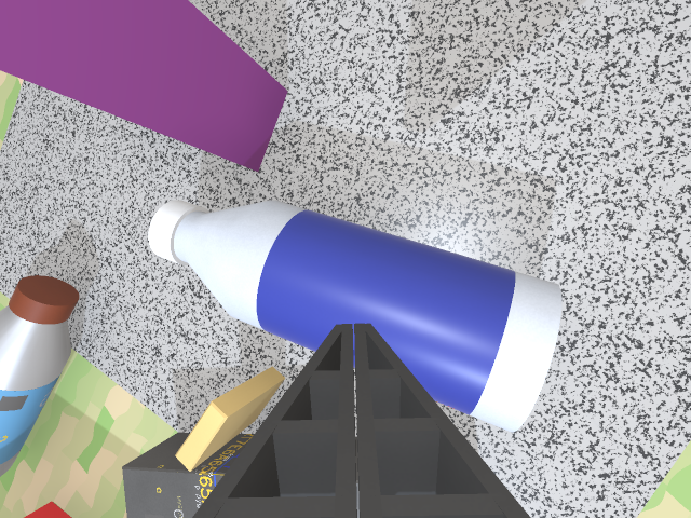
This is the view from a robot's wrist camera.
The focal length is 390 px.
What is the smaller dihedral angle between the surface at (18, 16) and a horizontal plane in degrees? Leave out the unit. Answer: 90
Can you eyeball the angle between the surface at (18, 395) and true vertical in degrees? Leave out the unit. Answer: 21
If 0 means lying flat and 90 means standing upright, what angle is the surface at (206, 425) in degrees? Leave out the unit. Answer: 0
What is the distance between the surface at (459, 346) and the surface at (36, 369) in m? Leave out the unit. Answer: 0.234
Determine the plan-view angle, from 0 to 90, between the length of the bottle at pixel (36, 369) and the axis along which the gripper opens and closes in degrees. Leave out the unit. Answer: 54
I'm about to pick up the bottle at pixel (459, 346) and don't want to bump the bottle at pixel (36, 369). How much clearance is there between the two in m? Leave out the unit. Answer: 0.078
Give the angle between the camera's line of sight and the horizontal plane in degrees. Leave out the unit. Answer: 72
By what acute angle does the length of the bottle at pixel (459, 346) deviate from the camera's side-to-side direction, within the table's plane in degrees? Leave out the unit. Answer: 17
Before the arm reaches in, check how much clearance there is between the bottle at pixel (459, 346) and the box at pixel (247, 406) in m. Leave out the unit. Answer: 0.029
